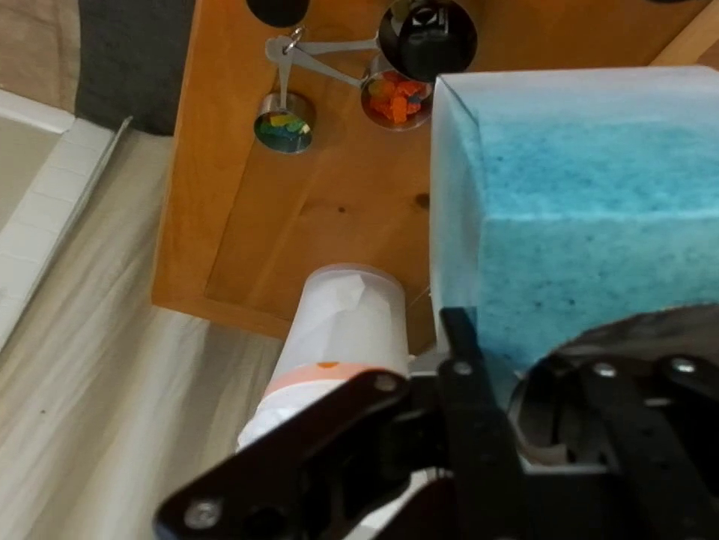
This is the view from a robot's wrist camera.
depth of the surface at (85, 280) - 133.0 cm
deeper object, the surface at (672, 502) vs the surface at (66, 224) - the surface at (66, 224)
nearer of the surface at (713, 46) and the surface at (243, 370) - the surface at (713, 46)
nearer item, the surface at (34, 348) vs the surface at (625, 470) - the surface at (625, 470)
range the surface at (243, 370) to the surface at (625, 470) - 124.0 cm
the surface at (34, 348) distance from the surface at (713, 46) - 129.3 cm
